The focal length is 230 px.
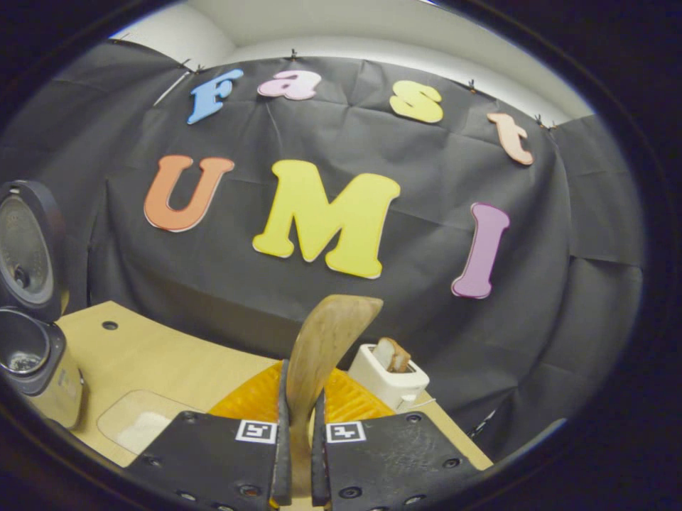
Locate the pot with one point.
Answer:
(16,349)

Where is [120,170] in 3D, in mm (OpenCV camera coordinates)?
(-870, -449, 577)

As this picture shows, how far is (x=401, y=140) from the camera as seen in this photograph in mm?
622

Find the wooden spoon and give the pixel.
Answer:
[320, 355]

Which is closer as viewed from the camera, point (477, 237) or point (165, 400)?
point (165, 400)

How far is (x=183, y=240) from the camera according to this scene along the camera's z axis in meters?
0.59

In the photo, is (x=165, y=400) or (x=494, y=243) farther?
(x=494, y=243)

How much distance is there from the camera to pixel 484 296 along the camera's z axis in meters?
0.58

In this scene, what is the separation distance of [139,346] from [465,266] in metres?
0.92

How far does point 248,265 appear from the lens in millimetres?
594

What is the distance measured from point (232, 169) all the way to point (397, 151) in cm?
50.3

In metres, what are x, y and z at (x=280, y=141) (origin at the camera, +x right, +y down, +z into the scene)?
(-0.168, -0.410, 0.636)

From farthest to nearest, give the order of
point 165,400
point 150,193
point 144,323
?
point 150,193 → point 144,323 → point 165,400

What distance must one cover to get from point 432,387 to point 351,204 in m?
0.69

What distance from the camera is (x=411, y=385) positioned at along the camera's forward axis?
0.39m

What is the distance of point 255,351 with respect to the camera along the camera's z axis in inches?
23.60

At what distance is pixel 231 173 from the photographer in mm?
635

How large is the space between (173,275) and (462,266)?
83.4 centimetres

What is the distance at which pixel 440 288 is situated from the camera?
23.02 inches
